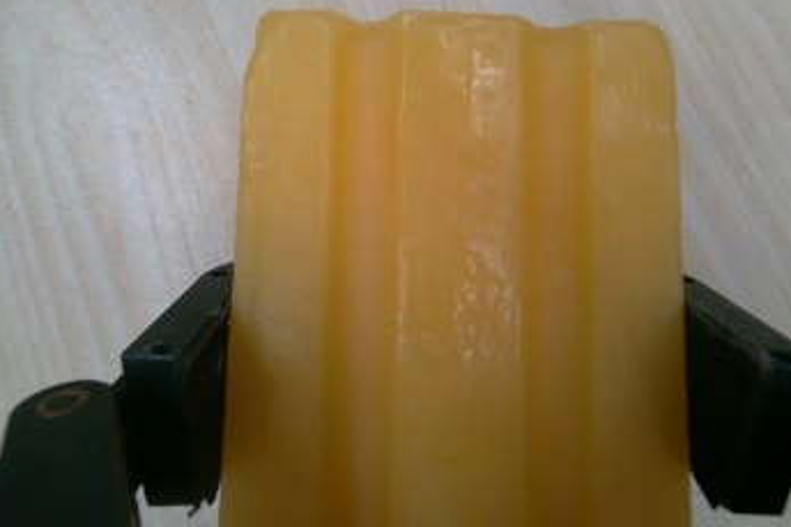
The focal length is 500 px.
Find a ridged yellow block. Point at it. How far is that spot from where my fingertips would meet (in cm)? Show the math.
Where the fingertips would meet: pixel (431, 279), depth ≈ 11.2 cm
Ridged yellow block: pixel (456, 390), depth ≈ 7.0 cm
Forward = object depth − fingertip depth = 7.0 − 11.2 = -4.2 cm
Right of the fingertips ≈ 0.0 cm
Down from the fingertips ≈ 1.3 cm
Distance = √(forward² + right² + down²) = √((-4.2)² + 0.0² + 1.3²) = 4.4 cm
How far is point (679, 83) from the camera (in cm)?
11.4
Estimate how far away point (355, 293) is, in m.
0.074
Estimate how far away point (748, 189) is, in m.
0.112
